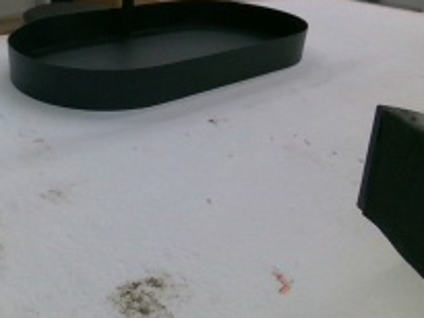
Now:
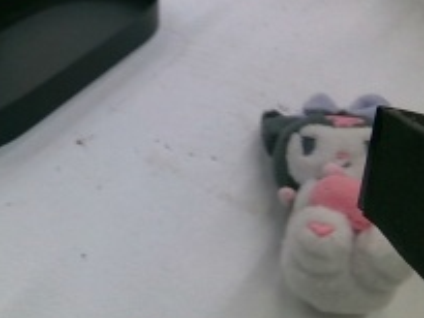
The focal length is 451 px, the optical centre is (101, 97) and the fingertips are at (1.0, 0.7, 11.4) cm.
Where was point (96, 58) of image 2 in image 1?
[237, 60]
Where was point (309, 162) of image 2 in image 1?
out of view
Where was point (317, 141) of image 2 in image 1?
out of view
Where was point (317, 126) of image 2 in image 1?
out of view
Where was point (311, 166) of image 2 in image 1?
out of view
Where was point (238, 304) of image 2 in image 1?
[388, 280]
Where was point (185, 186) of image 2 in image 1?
[326, 174]
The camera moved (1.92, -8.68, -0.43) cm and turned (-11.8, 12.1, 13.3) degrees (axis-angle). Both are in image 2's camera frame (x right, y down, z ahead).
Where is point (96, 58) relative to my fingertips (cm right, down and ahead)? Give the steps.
Match in image 1: (237, 60)
Lens distortion: small
Corrected for the turn = (237, 60) rotated by (11.8, -12.1, -13.3) degrees = (119, -53)
Parallax in y = -53 - 58 = -111 px
Pixels from centre = -53 - 97 = -150 px
Depth = (focal length · move down - pixels from centre · move ahead) / parallax = (451 · (-8.68) - (-150) · (-0.43)) / (-111) = (-3914.68 - 64.5) / (-111) = -3979.18 / (-111) = 35.8 cm
Right of the camera = (x - centre x) · depth / focal length = (96 - 101) · 35.8 / 451 = -0.4 cm
Down from the camera = (y - centre y) · depth / focal length = (58 - 97) · 35.8 / 451 = -3.1 cm
Offset = (right, down, depth) - fingertips = (-0.4, -3.1, 35.8) - (1.0, 0.7, 11.4) = (-1.4, -3.8, 24.4) cm
Is that point where the fingertips would close? no
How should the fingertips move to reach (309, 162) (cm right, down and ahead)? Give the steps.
Match in image 1: out of view, so can't triangulate
Estimated depth ≈ 21.5 cm
Right of the camera = (x - centre x) · depth / focal length = (309 - 101) · 21.5 / 451 = 9.9 cm
Down from the camera = (y - centre y) · depth / focal length = (162 - 97) · 21.5 / 451 = 3.1 cm
Offset = (right, down, depth) - fingertips = (9.9, 3.1, 21.5) - (1.0, 0.7, 11.4) = (8.9, 2.4, 10.1) cm
Is that point where the fingertips would close? no
